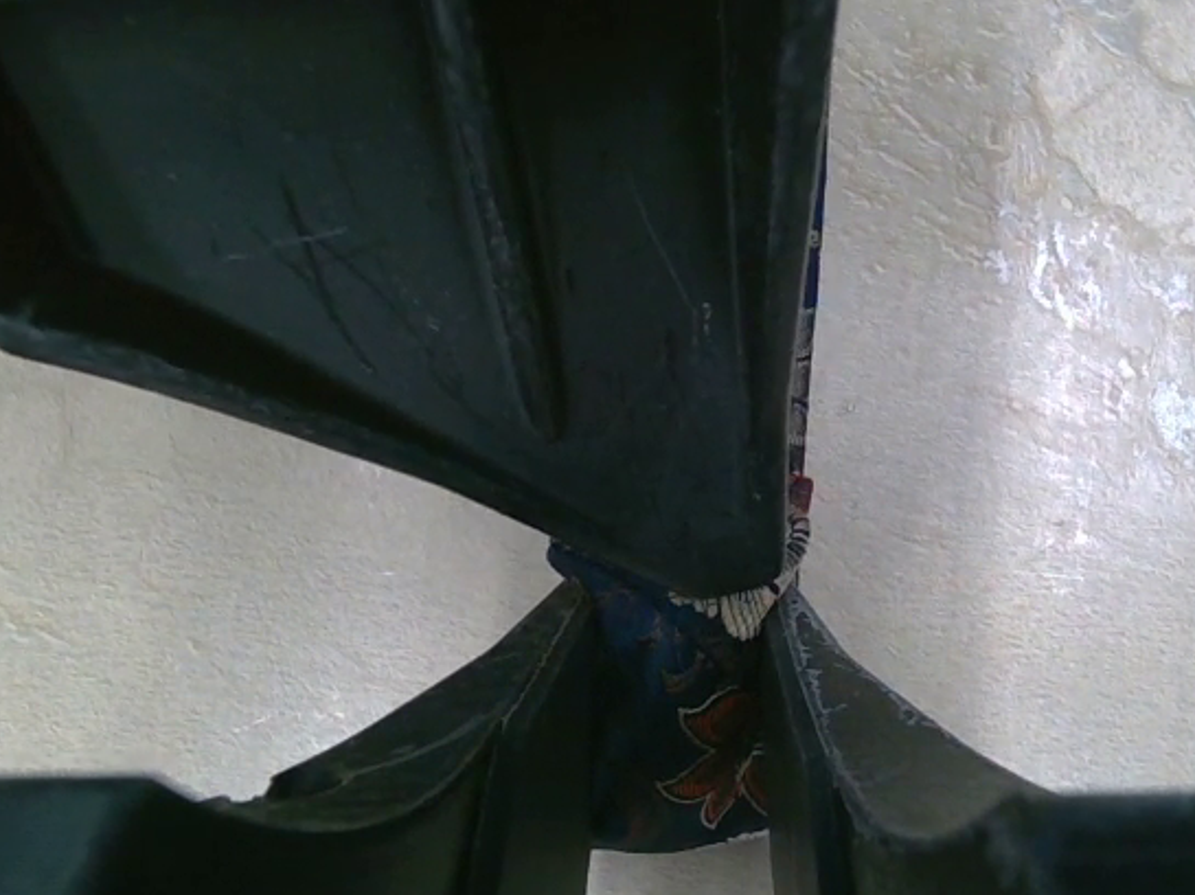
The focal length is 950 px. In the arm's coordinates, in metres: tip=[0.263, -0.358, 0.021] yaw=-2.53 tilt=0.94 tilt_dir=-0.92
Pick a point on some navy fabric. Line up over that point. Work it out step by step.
Navy fabric: at (678, 729)
Going straight down, the gripper lands at: (684, 594)
Gap right in the image ≈ 0.000 m
Gap up in the image ≈ -0.019 m
Image right, in the arm's axes = (cos(yaw), sin(yaw)) = (cos(-2.53), sin(-2.53)) = (-0.819, -0.574)
Image up, in the arm's axes = (-sin(yaw), cos(yaw)) = (0.574, -0.819)
Move = gap right × image right + gap up × image up = 0.000 × (-0.819, -0.574) + (-0.019) × (0.574, -0.819) = (-0.011, 0.016) m
Target = tip + move = (0.263, -0.358) + (-0.011, 0.016) = (0.252, -0.342) m
Length of the move = √((-0.011)² + 0.016²) = 0.019 m
Already lined up (within 0.02 m)? 0.019 < 0.02, so yes
